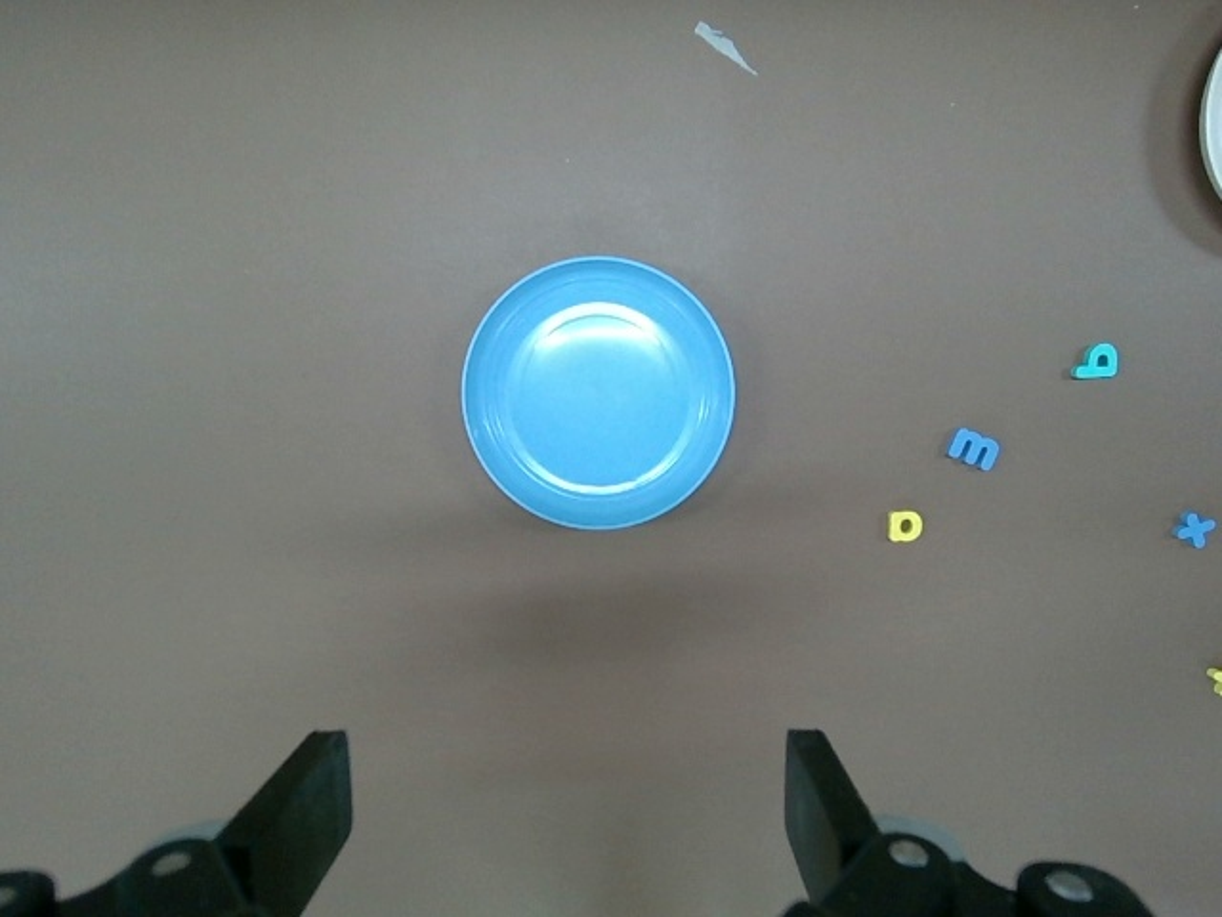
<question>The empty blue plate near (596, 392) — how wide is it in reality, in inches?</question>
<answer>7.8 in</answer>
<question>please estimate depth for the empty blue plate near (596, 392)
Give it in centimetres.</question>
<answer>55.2 cm</answer>
